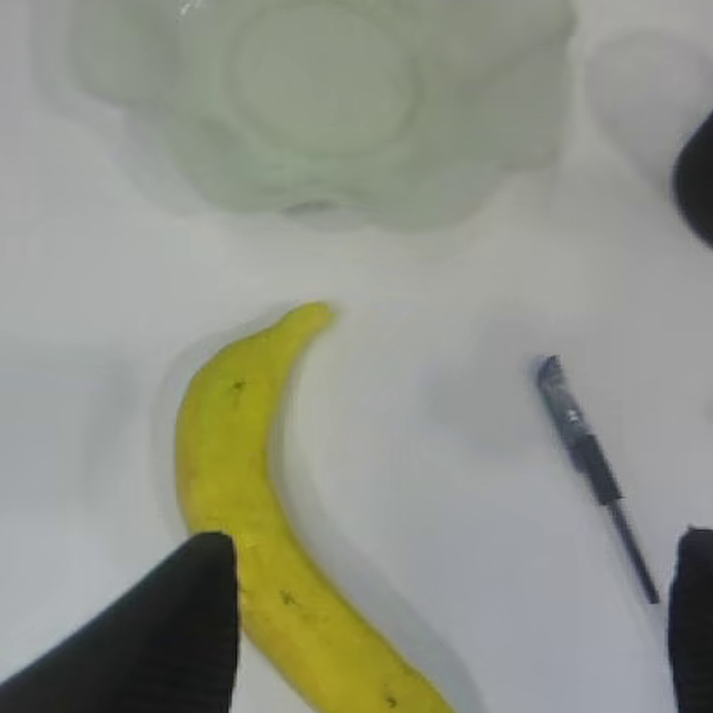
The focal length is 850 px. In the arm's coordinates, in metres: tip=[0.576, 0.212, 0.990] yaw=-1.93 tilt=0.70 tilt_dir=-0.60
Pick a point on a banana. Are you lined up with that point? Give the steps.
Banana: pixel (310, 604)
Spot straight below the gripper: (339, 627)
Offset right in the image ≈ -0.010 m
Offset up in the image ≈ 0.008 m
Image right, in the arm's axes = (cos(yaw), sin(yaw)) = (cos(-1.93), sin(-1.93)) = (-0.352, -0.936)
Image up, in the arm's axes = (-sin(yaw), cos(yaw)) = (0.936, -0.352)
Move = offset right · image right + offset up · image up = -0.010 · (-0.352, -0.936) + 0.008 · (0.936, -0.352) = (0.011, 0.007) m
Target = tip + move = (0.576, 0.212) + (0.011, 0.007) = (0.587, 0.219) m
Distance to move = √(0.011² + 0.007²) = 0.013 m
Lined up (within 0.02 m)? 0.013 < 0.02, so yes
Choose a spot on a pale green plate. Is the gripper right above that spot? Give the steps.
Pale green plate: pixel (317, 94)
Spot straight below the gripper: (339, 627)
Offset right in the image ≈ -0.018 m
Offset up in the image ≈ 0.242 m
Image right, in the arm's axes = (cos(yaw), sin(yaw)) = (cos(-1.93), sin(-1.93)) = (-0.352, -0.936)
Image up, in the arm's axes = (-sin(yaw), cos(yaw)) = (0.936, -0.352)
Move = offset right · image right + offset up · image up = -0.018 · (-0.352, -0.936) + 0.242 · (0.936, -0.352) = (0.233, -0.068) m
Target = tip + move = (0.576, 0.212) + (0.233, -0.068) = (0.809, 0.144) m
Distance to move = √(0.233² + (-0.068)²) = 0.243 m
Lined up (within 0.02 m)? 0.243 ≥ 0.02, so no
